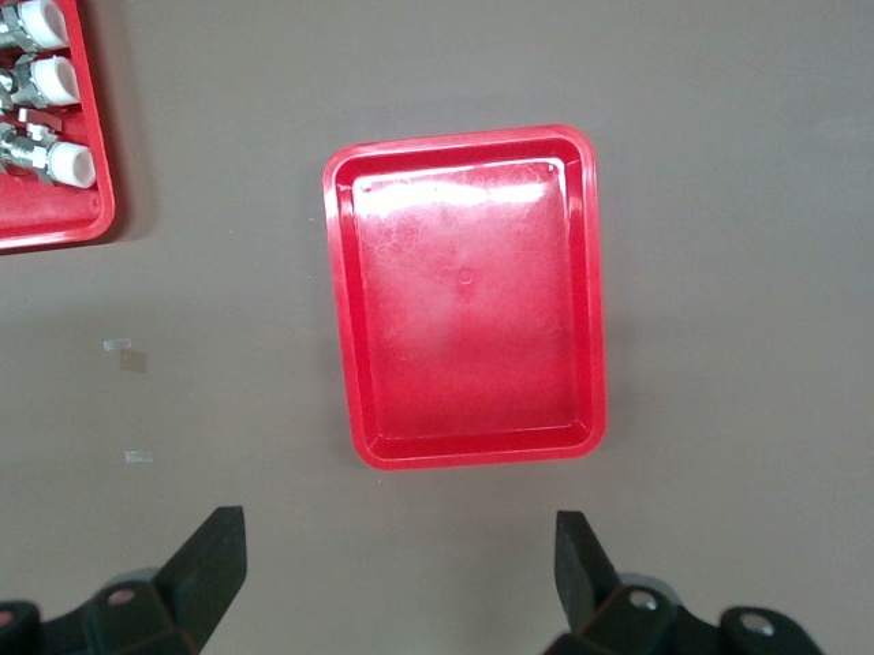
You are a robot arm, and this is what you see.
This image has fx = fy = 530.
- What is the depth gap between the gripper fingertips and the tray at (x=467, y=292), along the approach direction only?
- 0.398 m
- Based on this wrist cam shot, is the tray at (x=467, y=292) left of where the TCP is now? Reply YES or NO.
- NO
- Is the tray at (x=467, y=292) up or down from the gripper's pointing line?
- up
